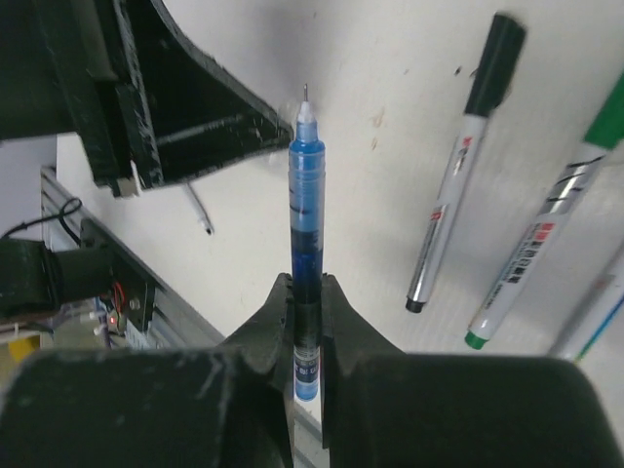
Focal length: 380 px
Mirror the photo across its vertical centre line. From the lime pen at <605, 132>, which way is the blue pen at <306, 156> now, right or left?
right
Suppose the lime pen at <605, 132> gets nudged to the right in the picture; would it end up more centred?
no
